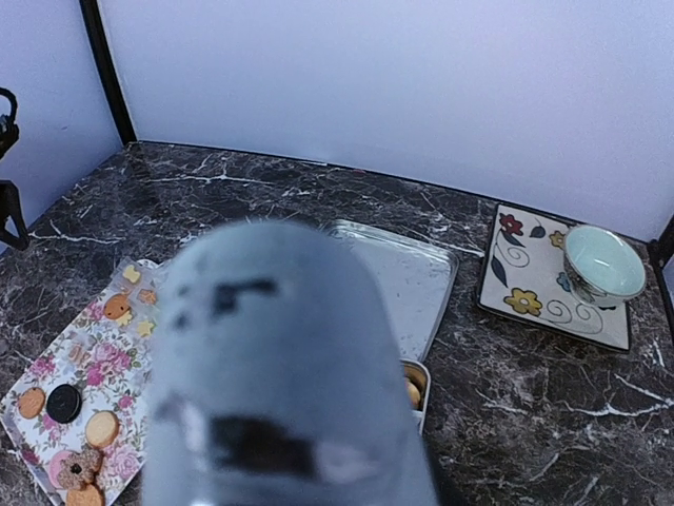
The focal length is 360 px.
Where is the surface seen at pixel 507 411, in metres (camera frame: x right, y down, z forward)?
(0.176, 0.154, 0.300)

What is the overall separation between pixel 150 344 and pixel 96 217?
329mm

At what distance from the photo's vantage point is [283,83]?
573 millimetres

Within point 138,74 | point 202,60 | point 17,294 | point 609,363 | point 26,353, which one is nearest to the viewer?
point 609,363

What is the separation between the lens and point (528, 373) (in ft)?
1.069

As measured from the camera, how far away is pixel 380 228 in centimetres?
49.4

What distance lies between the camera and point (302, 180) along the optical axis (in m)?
0.588

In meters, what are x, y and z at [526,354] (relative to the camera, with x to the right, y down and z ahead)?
(0.216, 0.110, 0.342)

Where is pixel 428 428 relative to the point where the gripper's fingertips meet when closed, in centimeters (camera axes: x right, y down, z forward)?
(9.3, 10.9, 20.4)

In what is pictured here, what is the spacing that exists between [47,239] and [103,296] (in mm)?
256

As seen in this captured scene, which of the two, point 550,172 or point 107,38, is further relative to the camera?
point 107,38

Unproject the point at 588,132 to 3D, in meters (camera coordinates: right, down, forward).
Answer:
(0.389, -0.180, 0.419)

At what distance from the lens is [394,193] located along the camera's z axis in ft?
1.804

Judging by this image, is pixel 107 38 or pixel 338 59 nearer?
pixel 338 59

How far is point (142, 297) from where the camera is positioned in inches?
15.75

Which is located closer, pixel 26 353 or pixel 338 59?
pixel 26 353

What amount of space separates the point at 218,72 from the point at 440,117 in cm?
40.9

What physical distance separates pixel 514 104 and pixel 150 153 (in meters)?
0.715

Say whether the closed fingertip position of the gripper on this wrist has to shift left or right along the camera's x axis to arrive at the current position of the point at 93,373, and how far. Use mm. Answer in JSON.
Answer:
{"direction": "left", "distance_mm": 268}

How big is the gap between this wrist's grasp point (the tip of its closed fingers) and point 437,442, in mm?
31

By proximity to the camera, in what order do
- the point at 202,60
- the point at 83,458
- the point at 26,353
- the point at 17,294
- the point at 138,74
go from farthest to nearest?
1. the point at 138,74
2. the point at 202,60
3. the point at 17,294
4. the point at 26,353
5. the point at 83,458

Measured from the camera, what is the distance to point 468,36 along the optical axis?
41.1cm

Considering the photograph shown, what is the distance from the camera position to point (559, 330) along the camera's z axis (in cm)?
34.0

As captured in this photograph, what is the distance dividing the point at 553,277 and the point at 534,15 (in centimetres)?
35.0

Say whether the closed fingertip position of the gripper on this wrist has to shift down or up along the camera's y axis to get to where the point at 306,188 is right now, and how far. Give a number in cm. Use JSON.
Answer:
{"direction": "up", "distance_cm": 15.7}

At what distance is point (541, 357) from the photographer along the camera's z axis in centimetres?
33.6

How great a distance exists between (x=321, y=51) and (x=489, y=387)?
518 mm
